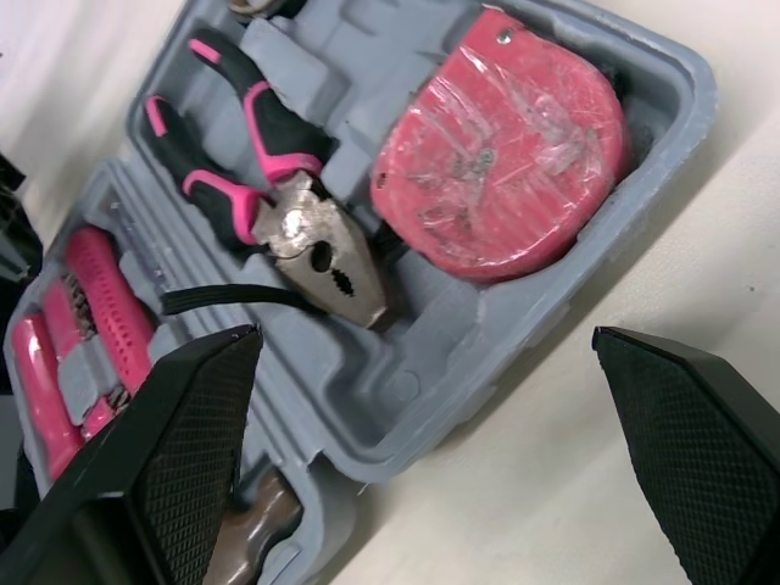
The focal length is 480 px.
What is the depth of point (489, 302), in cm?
11.2
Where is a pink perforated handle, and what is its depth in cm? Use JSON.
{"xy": [123, 323], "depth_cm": 19.1}
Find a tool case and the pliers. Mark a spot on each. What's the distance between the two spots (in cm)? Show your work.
Tool case: pixel (354, 402), depth ≈ 13.2 cm
Pliers: pixel (318, 246), depth ≈ 14.2 cm
Difference across the image ≈ 4.5 cm
Depth difference = 14.2 - 13.2 = 1.0 cm
Distance = √(difference across the image² + depth difference²) = √(4.5² + 1.0²) = 4.6 cm
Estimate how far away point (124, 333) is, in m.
0.19
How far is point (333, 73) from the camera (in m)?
0.16
